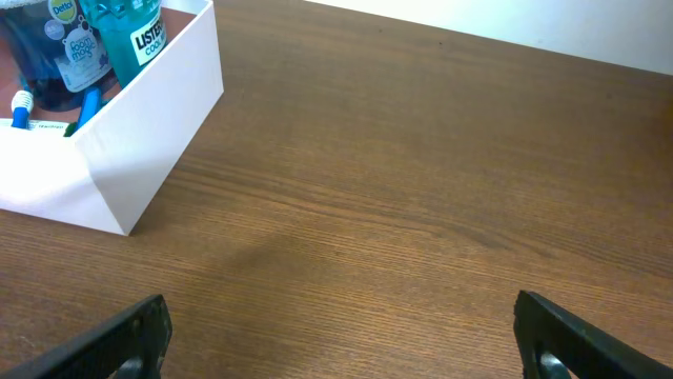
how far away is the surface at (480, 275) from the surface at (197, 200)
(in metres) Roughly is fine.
0.23 metres.
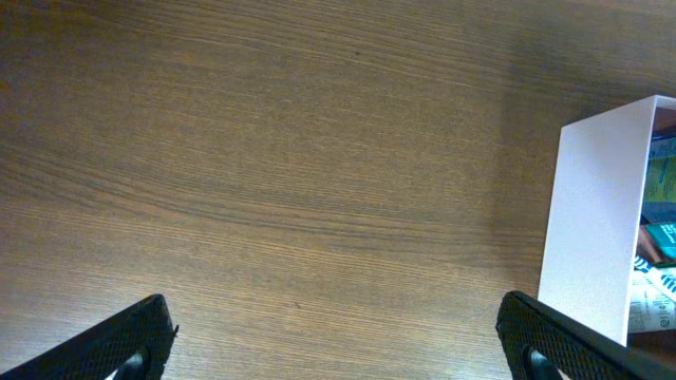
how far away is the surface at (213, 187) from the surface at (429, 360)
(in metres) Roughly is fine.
0.25 metres.
